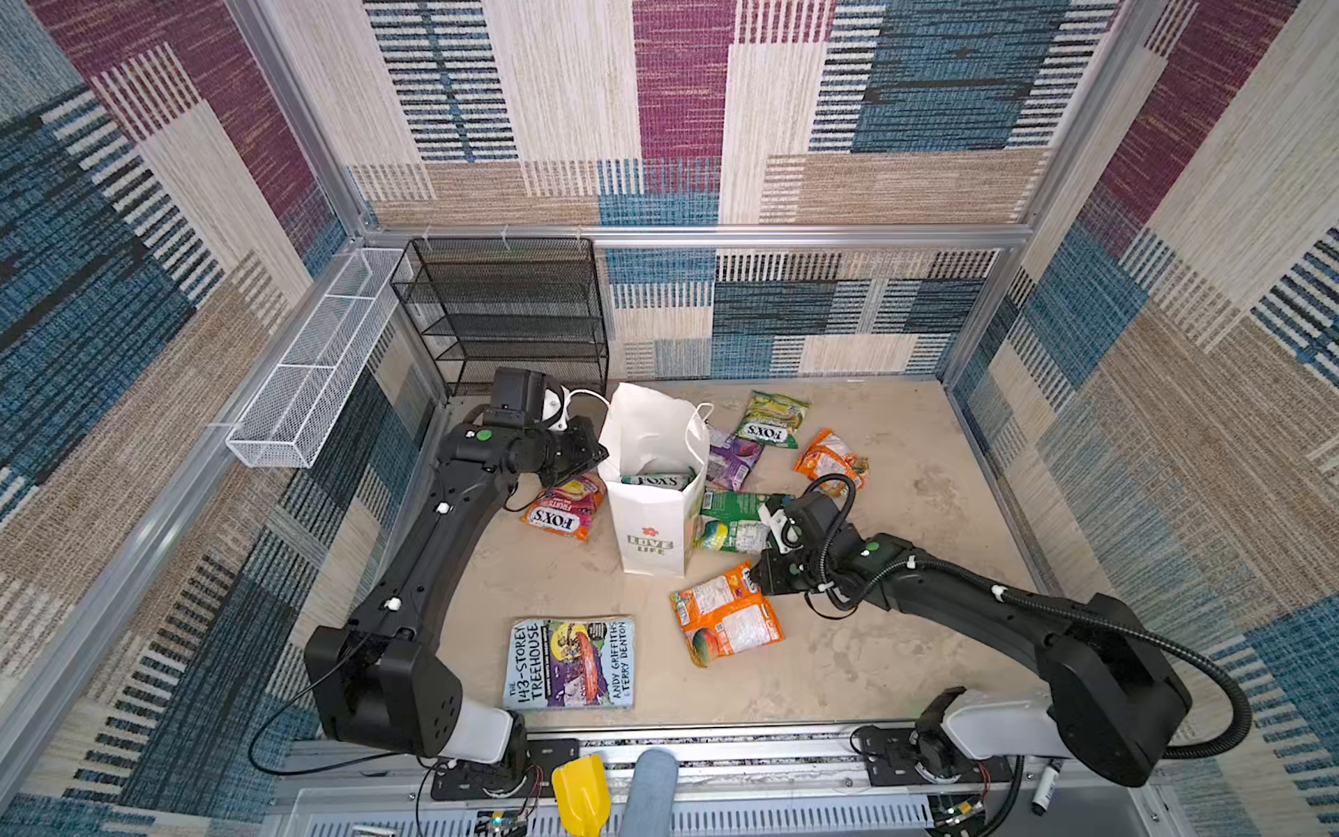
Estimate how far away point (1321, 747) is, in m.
0.560
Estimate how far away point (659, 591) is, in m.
0.924
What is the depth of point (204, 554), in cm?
63.6
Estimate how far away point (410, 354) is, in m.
1.139
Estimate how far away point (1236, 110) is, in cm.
62.6
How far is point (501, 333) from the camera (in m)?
1.156
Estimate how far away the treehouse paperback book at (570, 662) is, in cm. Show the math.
Real size ≈ 19.7 cm
Opposite edges: (505, 662), (634, 662)
Size in pixels = 634 - 505 = 129 px
Focal length ≈ 530 px
Depth = focal length · real size / size in pixels = 530 · 19.7 / 129 = 80.9 cm
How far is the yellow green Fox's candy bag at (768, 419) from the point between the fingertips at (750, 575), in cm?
37.8
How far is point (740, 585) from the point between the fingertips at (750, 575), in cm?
2.4
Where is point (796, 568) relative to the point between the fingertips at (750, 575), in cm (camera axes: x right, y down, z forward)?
4.7, -4.1, -12.2
